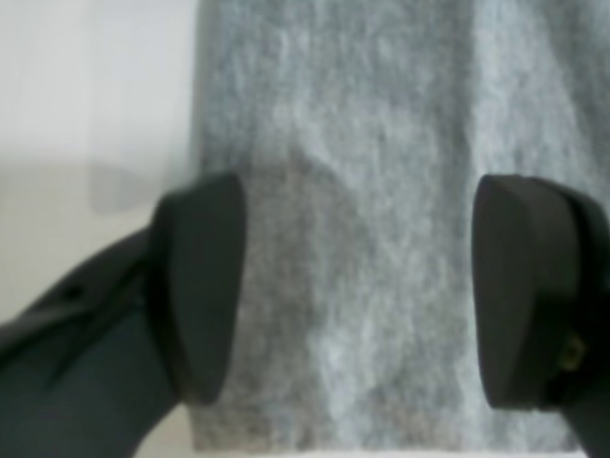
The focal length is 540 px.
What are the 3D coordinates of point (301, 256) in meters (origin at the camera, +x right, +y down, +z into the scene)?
(0.000, 0.007, 0.133)

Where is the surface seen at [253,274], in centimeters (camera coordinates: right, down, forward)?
(-1.2, 1.1, 13.2)

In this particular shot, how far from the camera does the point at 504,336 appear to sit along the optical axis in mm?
86

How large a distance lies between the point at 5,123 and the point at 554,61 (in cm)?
14.5

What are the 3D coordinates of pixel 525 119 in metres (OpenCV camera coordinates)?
(0.061, -0.030, 0.144)

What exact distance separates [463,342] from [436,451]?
0.03m

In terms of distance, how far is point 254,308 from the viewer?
0.428 feet

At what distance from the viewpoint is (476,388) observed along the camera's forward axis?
127 mm

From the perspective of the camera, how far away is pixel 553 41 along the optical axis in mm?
149

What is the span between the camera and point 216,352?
0.333 feet

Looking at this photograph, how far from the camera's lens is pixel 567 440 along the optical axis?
0.12 metres

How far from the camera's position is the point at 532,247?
0.255ft

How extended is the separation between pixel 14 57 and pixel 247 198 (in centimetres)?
6.9

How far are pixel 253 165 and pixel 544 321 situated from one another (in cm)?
8.4

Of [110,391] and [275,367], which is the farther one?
[275,367]

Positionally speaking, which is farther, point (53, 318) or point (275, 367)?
point (275, 367)

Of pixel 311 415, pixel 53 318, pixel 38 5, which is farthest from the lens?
pixel 38 5

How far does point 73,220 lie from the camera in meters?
0.14

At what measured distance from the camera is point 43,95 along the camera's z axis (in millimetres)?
144

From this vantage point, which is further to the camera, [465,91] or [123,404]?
[465,91]

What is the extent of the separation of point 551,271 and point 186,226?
57 mm

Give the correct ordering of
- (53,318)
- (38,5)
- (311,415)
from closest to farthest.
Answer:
(53,318), (311,415), (38,5)

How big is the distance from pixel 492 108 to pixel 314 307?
0.07 meters
